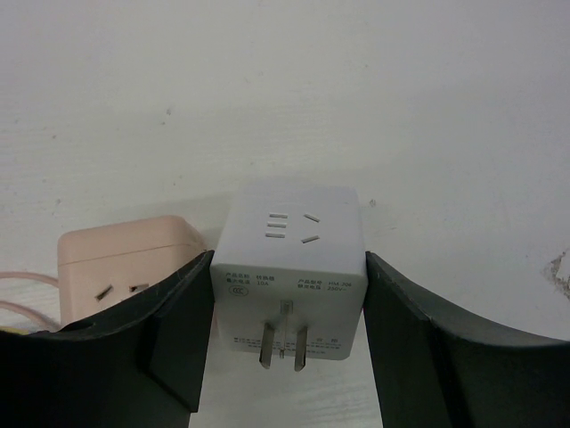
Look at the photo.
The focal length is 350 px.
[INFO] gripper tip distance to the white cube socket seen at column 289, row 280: 0.9 inches
